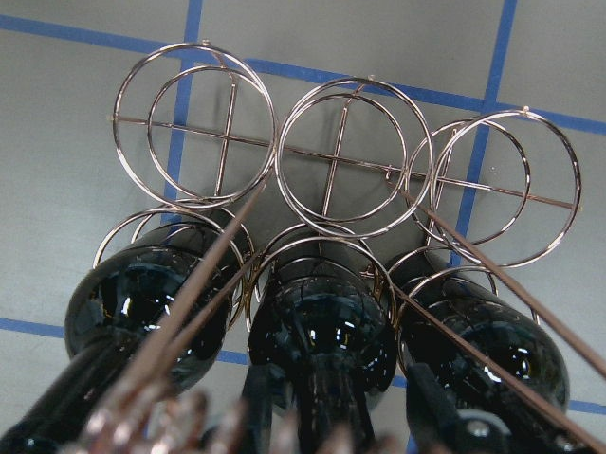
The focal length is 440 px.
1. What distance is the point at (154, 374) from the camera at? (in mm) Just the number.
175
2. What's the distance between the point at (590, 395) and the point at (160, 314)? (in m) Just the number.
0.387
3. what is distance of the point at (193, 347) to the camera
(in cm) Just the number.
19.8
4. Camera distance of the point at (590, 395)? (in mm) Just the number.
385
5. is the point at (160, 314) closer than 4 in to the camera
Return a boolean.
False
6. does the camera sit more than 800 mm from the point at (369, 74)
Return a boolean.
False
